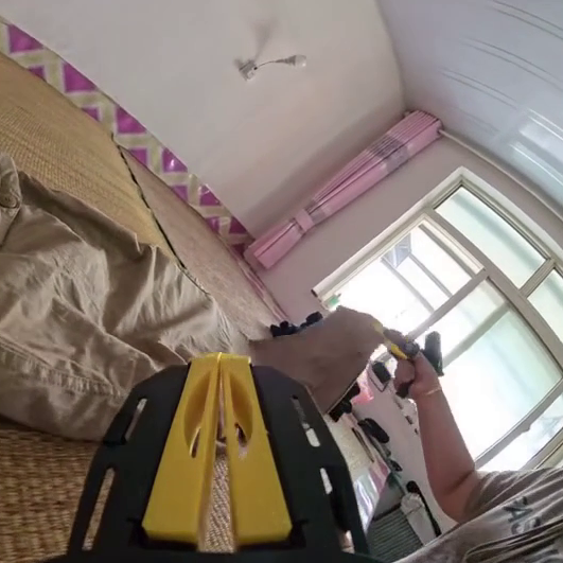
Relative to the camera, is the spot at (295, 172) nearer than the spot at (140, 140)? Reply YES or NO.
NO.
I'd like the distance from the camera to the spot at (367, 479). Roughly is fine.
1.3 m.
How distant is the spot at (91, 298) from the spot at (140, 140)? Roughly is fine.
2.6 m.
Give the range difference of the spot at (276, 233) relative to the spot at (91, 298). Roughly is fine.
3.3 m.
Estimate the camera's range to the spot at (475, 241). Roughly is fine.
3.4 m.
